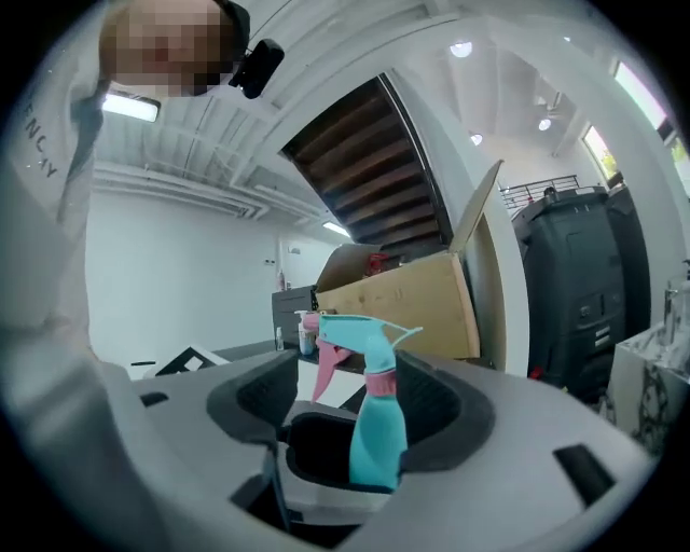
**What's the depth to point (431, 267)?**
Its depth is about 38.0 cm.

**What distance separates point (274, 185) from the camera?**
Roughly 213.0 cm.

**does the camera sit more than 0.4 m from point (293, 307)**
yes

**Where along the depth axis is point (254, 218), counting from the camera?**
The camera is 244.2 cm from point (254, 218).

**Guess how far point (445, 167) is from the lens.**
93.6 cm or so.

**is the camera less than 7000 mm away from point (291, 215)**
yes

